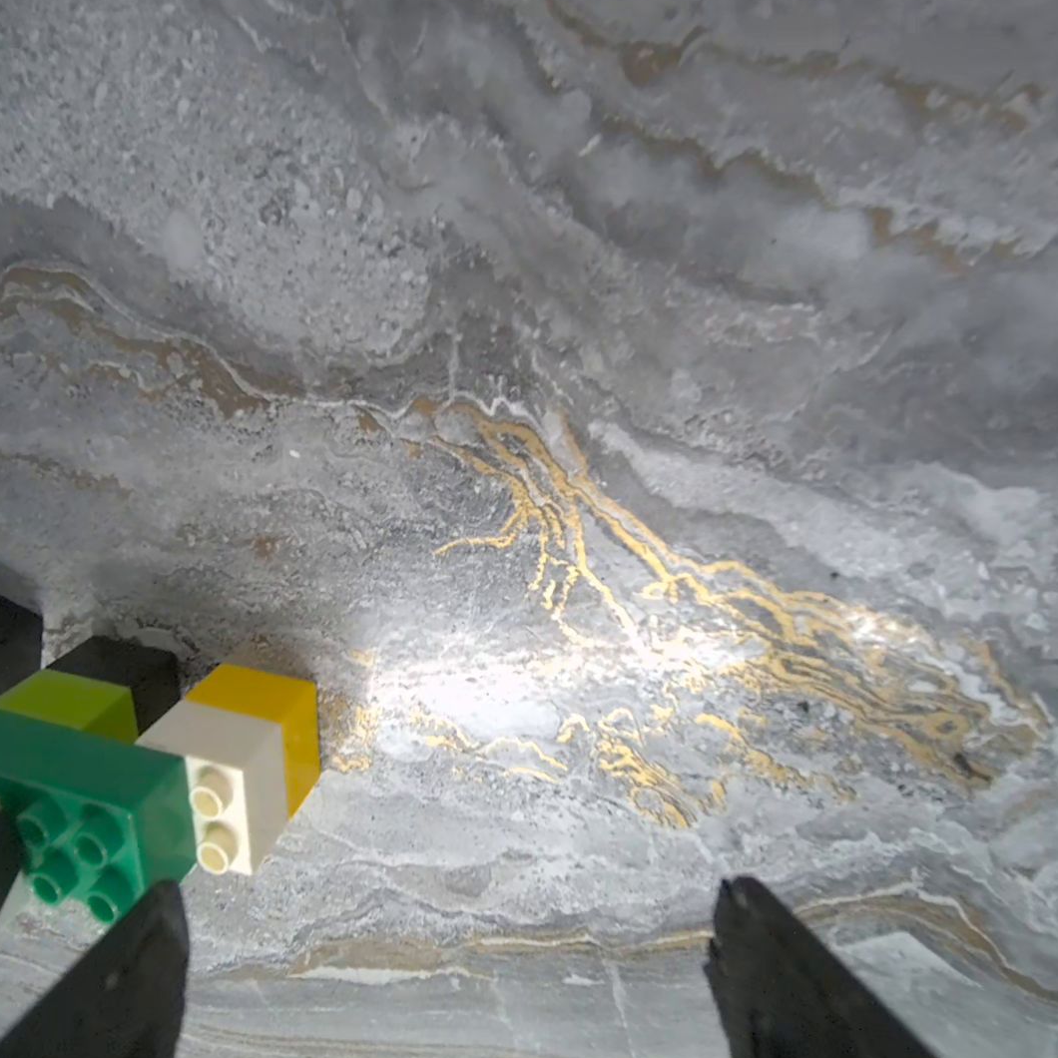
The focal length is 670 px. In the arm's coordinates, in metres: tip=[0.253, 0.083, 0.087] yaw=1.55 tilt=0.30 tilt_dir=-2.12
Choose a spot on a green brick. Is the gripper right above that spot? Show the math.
Green brick: at (93, 794)
Going straight down, the gripper lands at: (549, 651)
Offset right in the picture ≈ -0.094 m
Offset up in the picture ≈ -0.020 m
Picture right, in the arm's axes = (cos(yaw), sin(yaw)) = (cos(1.55), sin(1.55)) = (0.021, 1.000)
Picture up, in the arm's axes = (-sin(yaw), cos(yaw)) = (-1.000, 0.021)
Move = offset right × picture right + offset up × picture up = -0.094 × (0.021, 1.000) + (-0.020) × (-1.000, 0.021) = (0.018, -0.094) m
Goal = tip + move = (0.253, 0.083) + (0.018, -0.094) = (0.271, -0.011) m
Distance to move = √(0.018² + (-0.094)²) = 0.096 m
Lined up (within 0.02 m)? 0.096 ≥ 0.02, so no
